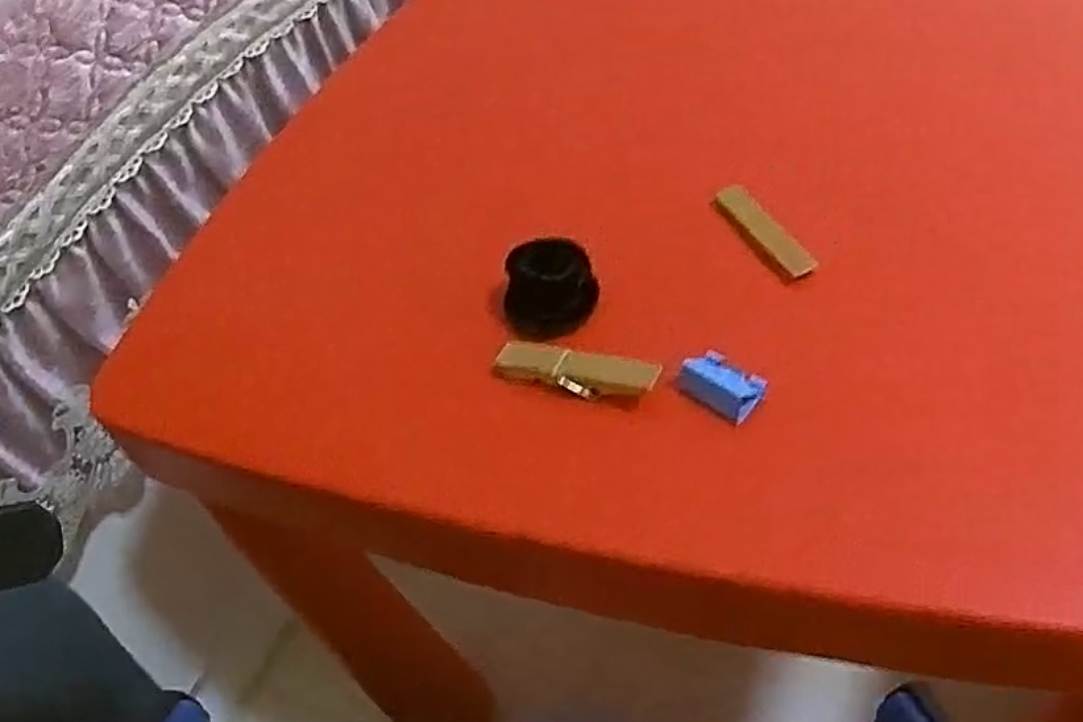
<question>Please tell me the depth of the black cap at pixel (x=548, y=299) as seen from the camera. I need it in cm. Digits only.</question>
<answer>28.6</answer>
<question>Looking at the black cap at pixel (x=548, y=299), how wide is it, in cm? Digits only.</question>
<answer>3.3</answer>
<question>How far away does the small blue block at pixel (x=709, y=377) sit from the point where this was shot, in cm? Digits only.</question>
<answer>25.3</answer>
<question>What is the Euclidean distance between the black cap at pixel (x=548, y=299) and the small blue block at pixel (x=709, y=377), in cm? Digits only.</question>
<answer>6.8</answer>
